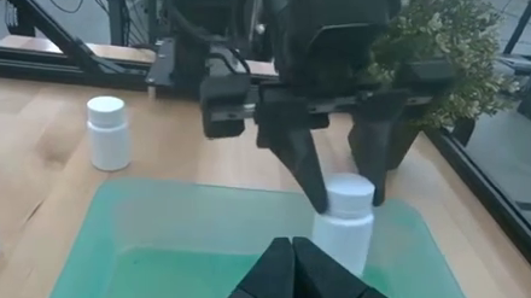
the round cap at column 350, row 188 width across (cm):
3.0
the round cap at column 350, row 188 distance to camera (cm):
25.8
